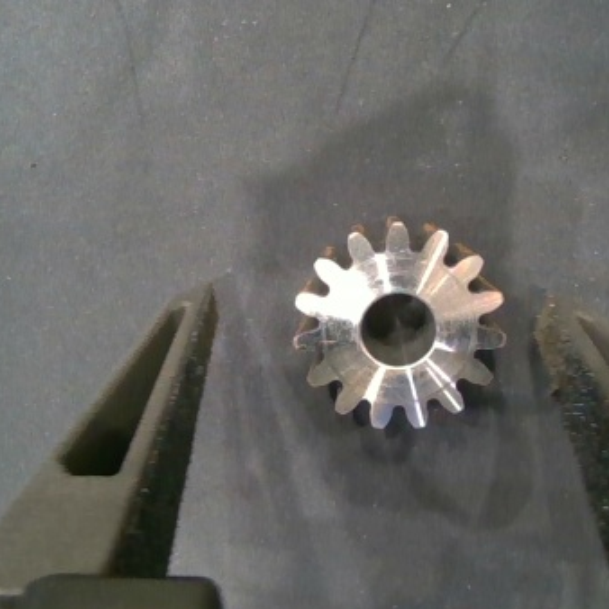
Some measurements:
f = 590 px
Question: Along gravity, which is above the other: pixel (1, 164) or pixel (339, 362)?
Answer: pixel (339, 362)

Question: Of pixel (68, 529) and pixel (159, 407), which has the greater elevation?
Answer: pixel (68, 529)

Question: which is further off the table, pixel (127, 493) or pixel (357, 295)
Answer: pixel (127, 493)

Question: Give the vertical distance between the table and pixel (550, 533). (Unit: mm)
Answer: 0 millimeters

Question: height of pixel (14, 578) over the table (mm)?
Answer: 87 millimeters

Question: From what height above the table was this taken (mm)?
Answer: 140 millimeters

